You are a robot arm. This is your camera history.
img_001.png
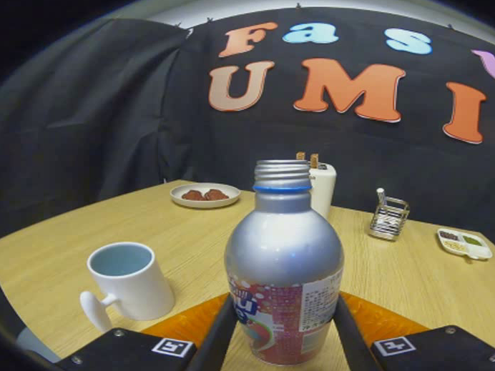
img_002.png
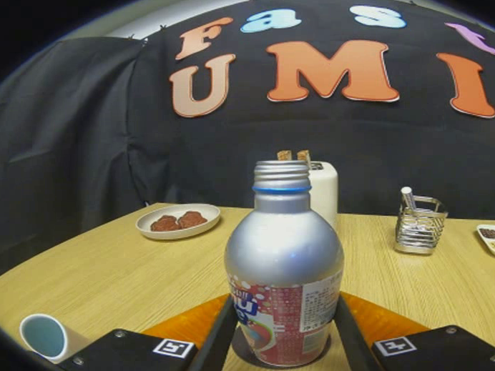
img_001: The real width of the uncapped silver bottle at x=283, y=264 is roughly 6.1 cm.
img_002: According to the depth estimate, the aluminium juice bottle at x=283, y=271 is 10.2 cm from the camera.
